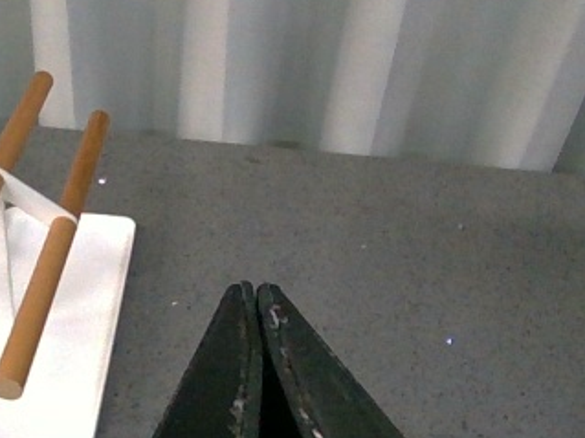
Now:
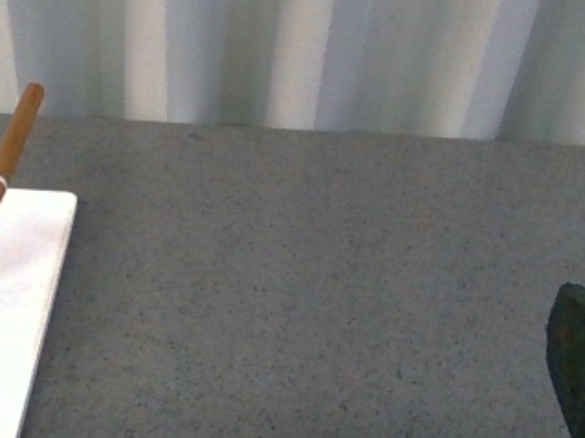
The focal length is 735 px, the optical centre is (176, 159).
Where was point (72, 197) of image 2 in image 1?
[130, 222]
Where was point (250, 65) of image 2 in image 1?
[309, 88]
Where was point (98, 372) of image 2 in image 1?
[161, 412]
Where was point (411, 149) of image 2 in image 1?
[469, 178]
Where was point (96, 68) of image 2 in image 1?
[152, 85]
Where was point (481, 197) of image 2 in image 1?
[542, 233]
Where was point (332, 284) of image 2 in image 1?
[394, 325]
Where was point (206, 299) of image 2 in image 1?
hidden
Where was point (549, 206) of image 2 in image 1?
out of view
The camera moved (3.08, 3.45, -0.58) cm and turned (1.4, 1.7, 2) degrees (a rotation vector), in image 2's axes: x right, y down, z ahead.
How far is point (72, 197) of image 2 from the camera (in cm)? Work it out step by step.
Match in image 1: (130, 222)
Lens distortion: small
Corrected for the turn = (130, 222) rotated by (-1.4, -1.7, -2) degrees = (110, 242)
Shift in y = 242 - 197 = 45 px
Pixels from centre = 242 - 159 = 83 px
Depth = (focal length · move down - pixels from centre · move ahead) / shift = (735 · 3.45 - 83 · (-0.58)) / 45 = (2535.75 - (-48.14)) / 45 = 2583.89 / 45 = 57.4 cm
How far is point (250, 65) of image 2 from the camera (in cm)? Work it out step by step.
Match in image 1: (309, 88)
Lens distortion: small
Corrected for the turn = (309, 88) rotated by (-1.4, -1.7, -2) degrees = (284, 102)
Shift in y = 102 - 65 = 37 px
Pixels from centre = 102 - 159 = -57 px
Depth = (focal length · move down - pixels from centre · move ahead) / shift = (735 · 3.45 - (-57) · (-0.58)) / 37 = (2535.75 - 33.06) / 37 = 2502.69 / 37 = 67.6 cm
